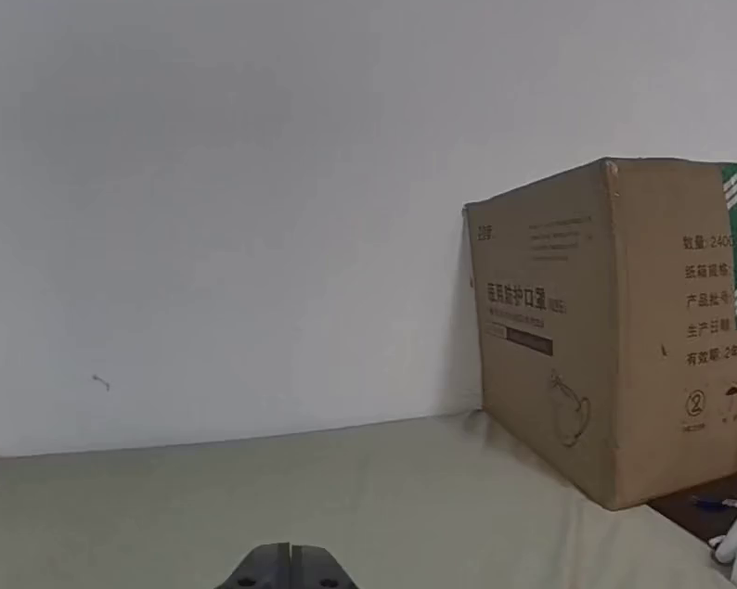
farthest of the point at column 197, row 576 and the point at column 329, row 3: the point at column 329, row 3
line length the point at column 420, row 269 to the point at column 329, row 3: 70.2 cm
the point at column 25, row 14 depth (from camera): 107.5 cm
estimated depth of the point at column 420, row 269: 126.5 cm
